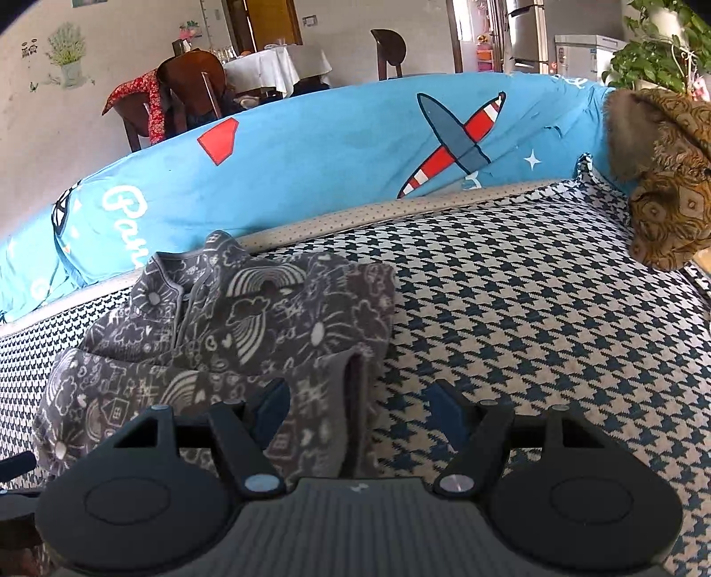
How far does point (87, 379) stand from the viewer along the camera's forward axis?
248mm

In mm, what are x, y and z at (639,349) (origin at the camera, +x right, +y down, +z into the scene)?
(229, 34, 195)

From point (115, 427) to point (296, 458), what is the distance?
0.652ft

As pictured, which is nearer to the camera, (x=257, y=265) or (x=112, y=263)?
(x=257, y=265)

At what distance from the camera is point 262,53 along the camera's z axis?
4.381 feet

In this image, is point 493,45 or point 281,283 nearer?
point 281,283

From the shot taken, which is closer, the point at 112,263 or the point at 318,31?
the point at 112,263

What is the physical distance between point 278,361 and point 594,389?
0.239 m

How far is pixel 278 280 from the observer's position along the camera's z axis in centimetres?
31.4

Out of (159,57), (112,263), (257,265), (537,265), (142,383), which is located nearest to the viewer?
(142,383)

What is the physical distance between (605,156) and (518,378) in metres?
0.373

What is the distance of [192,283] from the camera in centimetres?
35.7

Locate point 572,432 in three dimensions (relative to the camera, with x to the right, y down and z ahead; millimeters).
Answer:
(57, 33, 70)

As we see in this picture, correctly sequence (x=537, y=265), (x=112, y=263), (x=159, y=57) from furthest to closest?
1. (x=159, y=57)
2. (x=112, y=263)
3. (x=537, y=265)

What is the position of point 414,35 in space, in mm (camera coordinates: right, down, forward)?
(622, -3009, 2679)

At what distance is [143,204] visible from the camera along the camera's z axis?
38.3 centimetres

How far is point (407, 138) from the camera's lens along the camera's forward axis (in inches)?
14.74

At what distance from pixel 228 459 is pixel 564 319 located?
0.264 m

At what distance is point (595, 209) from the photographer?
36.3 centimetres

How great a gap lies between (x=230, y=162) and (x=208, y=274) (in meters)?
0.151

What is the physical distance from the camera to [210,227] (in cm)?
40.8

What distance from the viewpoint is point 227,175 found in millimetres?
380

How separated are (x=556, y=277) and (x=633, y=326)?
0.296ft
